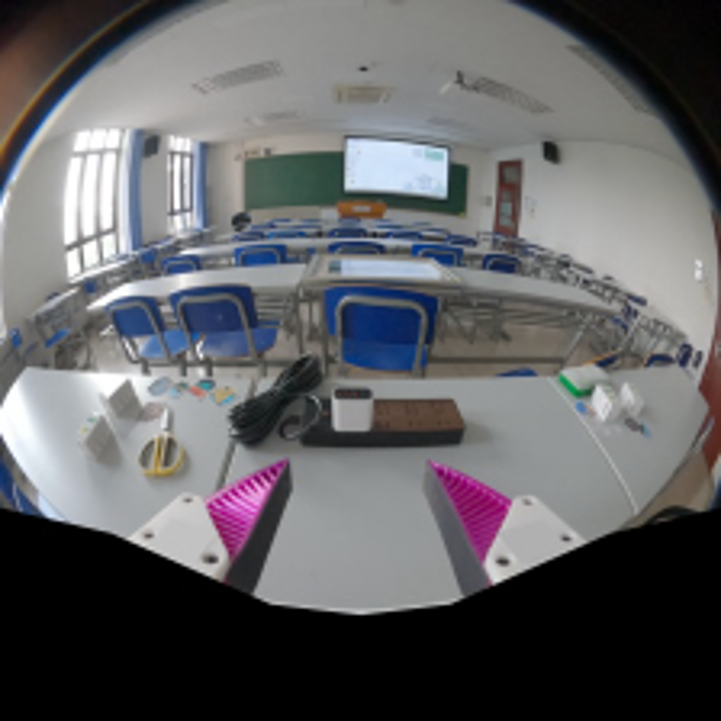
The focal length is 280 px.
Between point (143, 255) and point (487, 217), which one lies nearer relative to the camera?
point (143, 255)

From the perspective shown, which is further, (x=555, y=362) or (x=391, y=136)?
(x=391, y=136)

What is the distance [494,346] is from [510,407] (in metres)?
2.069

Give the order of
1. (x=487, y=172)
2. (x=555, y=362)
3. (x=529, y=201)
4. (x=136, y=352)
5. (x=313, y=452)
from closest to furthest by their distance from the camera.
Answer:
1. (x=313, y=452)
2. (x=136, y=352)
3. (x=555, y=362)
4. (x=529, y=201)
5. (x=487, y=172)

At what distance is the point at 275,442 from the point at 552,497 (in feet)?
1.293

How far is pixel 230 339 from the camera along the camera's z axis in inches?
47.66

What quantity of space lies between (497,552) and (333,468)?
0.958ft

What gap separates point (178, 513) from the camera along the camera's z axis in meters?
0.077

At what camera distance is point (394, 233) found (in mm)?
2502

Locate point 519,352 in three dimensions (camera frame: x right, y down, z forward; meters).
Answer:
(1.407, -0.062, 2.216)

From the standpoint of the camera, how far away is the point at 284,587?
0.641ft

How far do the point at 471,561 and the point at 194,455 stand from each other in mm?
380

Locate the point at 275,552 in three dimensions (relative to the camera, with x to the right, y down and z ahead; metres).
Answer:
(-0.088, 0.199, 0.230)

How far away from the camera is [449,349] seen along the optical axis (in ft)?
7.156

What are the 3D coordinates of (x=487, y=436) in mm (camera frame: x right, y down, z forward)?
(193, 117, 387)

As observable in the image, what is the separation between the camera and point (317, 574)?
0.213 metres

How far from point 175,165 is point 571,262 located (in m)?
7.784

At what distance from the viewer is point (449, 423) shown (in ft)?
1.210

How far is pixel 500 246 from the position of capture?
4.524m

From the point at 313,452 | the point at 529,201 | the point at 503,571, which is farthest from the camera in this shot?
the point at 529,201

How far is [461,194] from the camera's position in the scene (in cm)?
603.0

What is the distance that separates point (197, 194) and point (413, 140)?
533.3 cm
